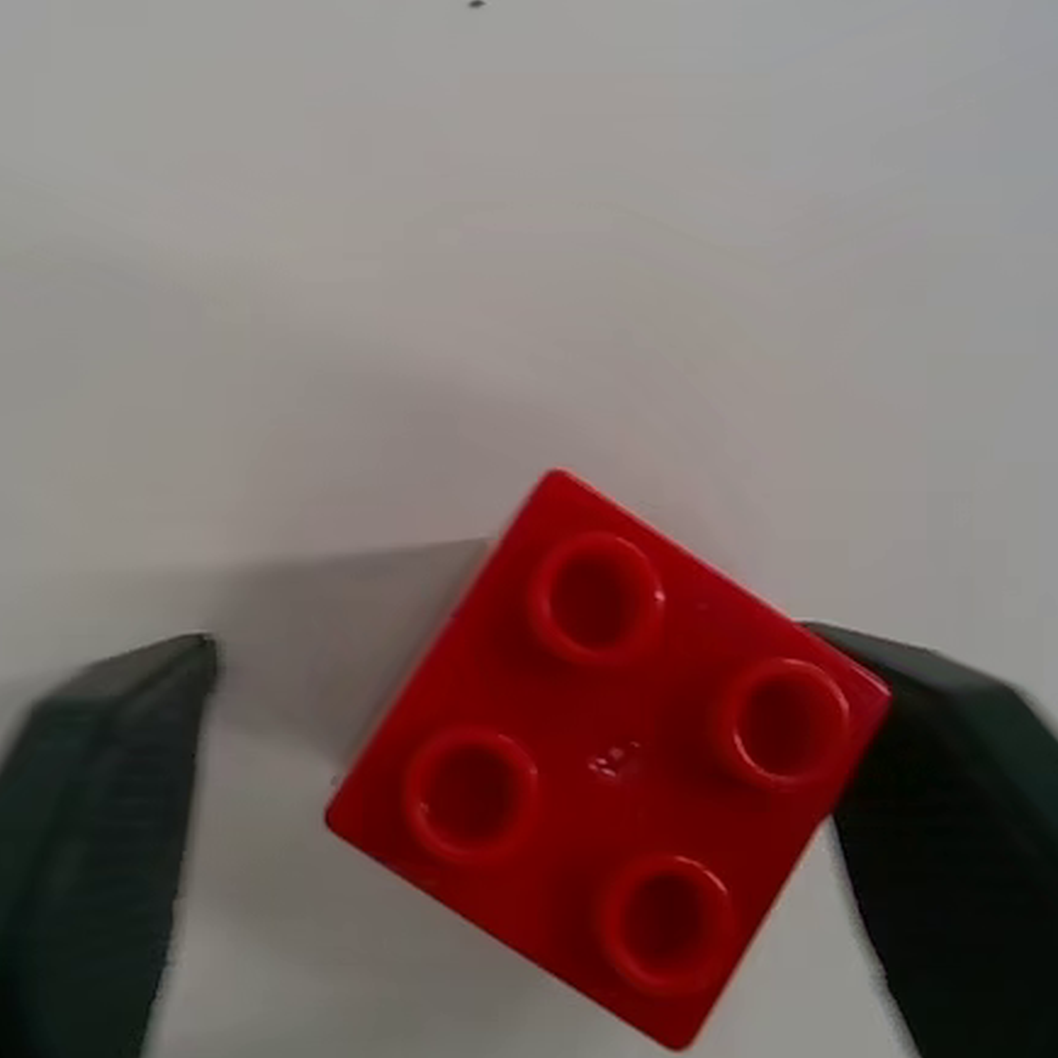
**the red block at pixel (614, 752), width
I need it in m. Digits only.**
0.038

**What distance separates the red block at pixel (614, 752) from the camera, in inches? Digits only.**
3.3

